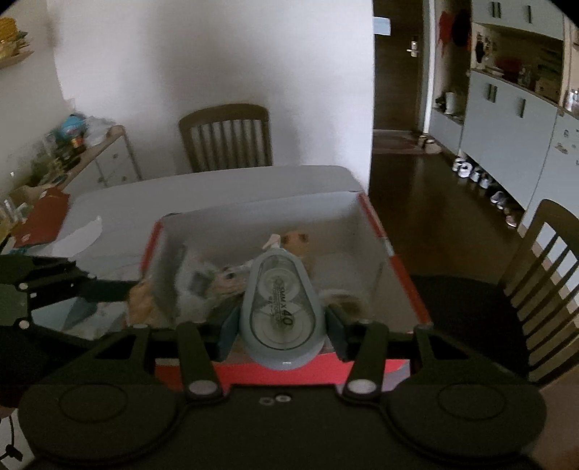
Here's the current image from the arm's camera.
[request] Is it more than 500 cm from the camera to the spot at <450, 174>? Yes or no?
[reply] no
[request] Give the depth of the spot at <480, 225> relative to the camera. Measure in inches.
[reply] ~60.7 in
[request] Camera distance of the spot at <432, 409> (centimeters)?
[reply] ~4.2 cm
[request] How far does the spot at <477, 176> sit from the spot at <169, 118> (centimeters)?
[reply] ~239.8 cm
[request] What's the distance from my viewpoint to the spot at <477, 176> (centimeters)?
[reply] ~187.9 cm
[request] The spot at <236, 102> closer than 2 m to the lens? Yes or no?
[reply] yes
